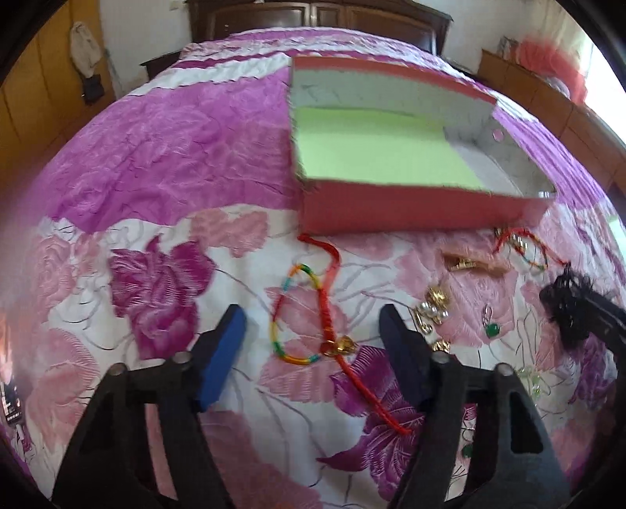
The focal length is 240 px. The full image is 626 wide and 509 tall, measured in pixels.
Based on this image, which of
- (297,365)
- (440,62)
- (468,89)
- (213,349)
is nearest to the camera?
(213,349)

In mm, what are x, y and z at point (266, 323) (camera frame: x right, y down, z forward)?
(-22, 38, 120)

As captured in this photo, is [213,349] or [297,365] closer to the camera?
[213,349]

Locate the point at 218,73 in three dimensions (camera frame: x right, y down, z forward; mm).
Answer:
(-219, -427, 434)

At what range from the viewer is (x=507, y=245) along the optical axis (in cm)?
16.4

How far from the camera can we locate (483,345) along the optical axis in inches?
4.55

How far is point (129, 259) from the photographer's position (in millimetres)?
130

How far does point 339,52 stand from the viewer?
641 mm

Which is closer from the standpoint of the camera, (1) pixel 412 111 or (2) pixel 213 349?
(2) pixel 213 349

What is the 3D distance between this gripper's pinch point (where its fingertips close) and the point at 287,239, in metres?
0.05

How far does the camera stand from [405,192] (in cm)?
12.0

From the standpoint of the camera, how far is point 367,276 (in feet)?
0.47

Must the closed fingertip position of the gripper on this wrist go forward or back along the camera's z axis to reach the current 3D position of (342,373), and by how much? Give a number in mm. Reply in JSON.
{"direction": "back", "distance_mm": 23}

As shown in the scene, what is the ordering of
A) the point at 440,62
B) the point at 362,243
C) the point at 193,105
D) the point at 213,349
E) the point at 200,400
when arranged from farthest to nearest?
the point at 440,62 → the point at 193,105 → the point at 362,243 → the point at 213,349 → the point at 200,400

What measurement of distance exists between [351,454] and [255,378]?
61 mm

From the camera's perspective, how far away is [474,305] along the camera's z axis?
0.13 m

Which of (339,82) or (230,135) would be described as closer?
(339,82)

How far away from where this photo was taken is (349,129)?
23.7cm

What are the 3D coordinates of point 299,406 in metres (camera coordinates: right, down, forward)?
(-0.005, 0.073, 0.096)

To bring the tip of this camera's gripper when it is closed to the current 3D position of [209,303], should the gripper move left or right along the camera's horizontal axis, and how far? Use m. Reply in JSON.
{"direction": "left", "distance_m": 0.054}

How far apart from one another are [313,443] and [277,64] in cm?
65.8

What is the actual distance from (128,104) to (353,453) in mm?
630

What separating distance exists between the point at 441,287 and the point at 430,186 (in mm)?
67

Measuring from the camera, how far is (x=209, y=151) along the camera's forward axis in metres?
0.21

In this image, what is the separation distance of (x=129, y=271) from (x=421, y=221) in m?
0.20

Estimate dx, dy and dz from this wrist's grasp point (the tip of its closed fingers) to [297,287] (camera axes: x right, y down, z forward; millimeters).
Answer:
(-6, -14, 4)

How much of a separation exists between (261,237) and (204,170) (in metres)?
0.10
